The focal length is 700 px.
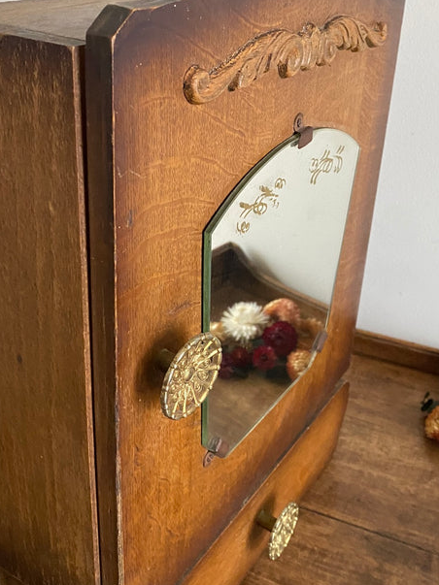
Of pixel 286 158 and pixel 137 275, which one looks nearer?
pixel 137 275

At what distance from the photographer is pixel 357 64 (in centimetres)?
69

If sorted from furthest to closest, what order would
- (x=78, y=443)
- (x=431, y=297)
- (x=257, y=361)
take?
(x=431, y=297) > (x=257, y=361) > (x=78, y=443)

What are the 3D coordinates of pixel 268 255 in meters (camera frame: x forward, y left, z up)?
(0.62, -0.04, 0.03)

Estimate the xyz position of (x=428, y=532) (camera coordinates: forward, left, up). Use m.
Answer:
(0.89, -0.26, -0.30)

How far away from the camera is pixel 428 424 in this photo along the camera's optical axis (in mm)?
1039

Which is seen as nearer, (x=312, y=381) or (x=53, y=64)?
(x=53, y=64)

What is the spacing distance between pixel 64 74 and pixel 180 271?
166mm

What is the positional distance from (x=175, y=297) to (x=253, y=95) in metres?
0.16

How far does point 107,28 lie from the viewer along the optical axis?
14.7 inches

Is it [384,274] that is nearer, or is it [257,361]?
[257,361]

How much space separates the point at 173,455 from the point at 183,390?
0.30ft

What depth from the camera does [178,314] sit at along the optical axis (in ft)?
1.73

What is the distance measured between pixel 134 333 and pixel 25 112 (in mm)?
163

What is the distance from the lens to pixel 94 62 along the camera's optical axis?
1.26ft

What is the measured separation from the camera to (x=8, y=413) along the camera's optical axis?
571mm

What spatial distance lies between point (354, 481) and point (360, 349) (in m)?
0.32

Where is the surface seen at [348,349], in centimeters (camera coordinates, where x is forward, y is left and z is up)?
(94, -17, -8)

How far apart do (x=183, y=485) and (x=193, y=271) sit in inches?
8.0

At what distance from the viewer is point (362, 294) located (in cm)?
122

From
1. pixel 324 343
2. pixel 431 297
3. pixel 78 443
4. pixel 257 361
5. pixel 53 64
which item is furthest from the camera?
pixel 431 297

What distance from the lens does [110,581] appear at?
0.58 m

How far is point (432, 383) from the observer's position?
1.18 metres
